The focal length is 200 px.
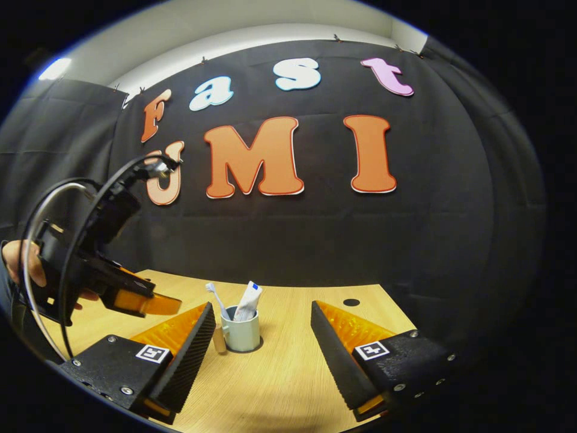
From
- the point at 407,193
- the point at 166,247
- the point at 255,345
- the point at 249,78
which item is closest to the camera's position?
the point at 255,345

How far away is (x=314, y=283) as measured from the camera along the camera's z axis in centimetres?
63.9

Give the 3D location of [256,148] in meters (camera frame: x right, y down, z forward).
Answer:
(-0.104, -0.268, 0.620)

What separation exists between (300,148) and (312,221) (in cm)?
27.2

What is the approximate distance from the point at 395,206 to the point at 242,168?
1.747ft

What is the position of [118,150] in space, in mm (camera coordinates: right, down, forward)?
(-1018, -487, 770)

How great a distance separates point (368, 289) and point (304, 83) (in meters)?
0.864

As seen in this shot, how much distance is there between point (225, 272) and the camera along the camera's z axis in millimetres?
704

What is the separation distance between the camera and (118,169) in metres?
0.771

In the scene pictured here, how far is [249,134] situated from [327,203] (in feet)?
1.259

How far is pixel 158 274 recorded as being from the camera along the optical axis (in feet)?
2.380

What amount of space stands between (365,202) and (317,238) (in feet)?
0.672

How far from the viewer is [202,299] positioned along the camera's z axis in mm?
508

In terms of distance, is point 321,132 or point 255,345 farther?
point 321,132

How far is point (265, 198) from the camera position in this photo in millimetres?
638

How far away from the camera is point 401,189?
0.540 metres

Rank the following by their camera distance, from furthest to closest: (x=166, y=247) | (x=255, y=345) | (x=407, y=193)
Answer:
(x=166, y=247)
(x=407, y=193)
(x=255, y=345)

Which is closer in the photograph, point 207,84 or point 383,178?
point 383,178

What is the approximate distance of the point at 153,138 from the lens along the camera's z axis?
750 millimetres

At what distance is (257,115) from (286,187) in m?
0.333

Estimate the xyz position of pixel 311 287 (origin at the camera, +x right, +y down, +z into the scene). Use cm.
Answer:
(8.7, 28.2, 63.6)

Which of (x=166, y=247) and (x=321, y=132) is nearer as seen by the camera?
(x=321, y=132)

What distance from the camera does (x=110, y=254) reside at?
0.737m
